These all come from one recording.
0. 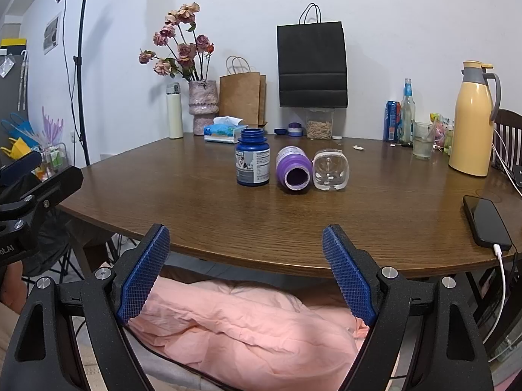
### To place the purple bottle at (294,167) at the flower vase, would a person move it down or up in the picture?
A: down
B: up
B

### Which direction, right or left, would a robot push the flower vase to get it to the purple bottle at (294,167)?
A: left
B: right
B

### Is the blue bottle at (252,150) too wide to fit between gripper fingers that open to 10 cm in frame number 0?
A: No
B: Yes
A

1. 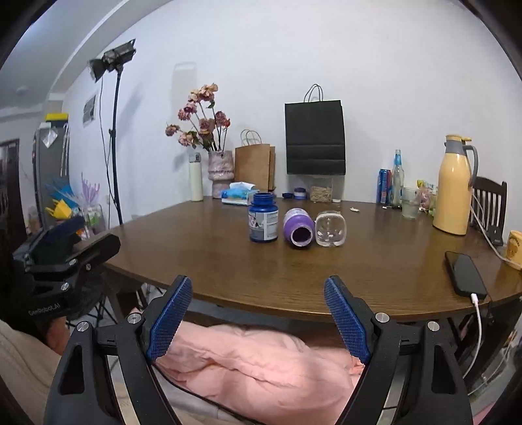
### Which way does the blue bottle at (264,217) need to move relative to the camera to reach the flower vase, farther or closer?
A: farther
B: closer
A

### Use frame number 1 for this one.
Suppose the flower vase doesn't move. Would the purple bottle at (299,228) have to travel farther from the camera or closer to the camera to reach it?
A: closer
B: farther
B

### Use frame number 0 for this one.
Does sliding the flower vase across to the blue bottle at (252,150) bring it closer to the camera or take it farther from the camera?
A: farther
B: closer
B

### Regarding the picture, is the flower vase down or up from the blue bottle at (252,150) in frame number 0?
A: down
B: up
B

